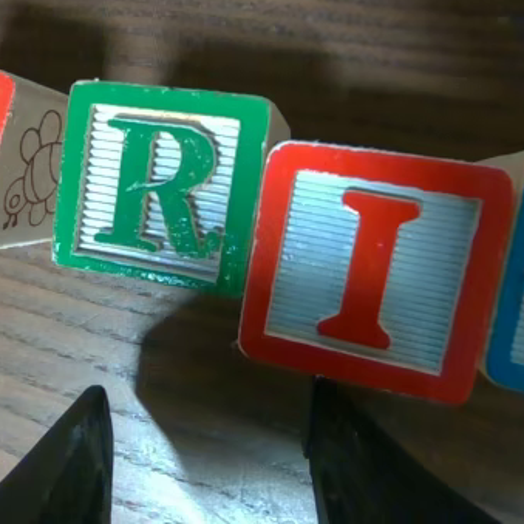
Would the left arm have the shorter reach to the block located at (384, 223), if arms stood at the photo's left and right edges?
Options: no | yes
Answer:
no
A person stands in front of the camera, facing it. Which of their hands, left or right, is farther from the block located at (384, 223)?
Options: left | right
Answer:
right
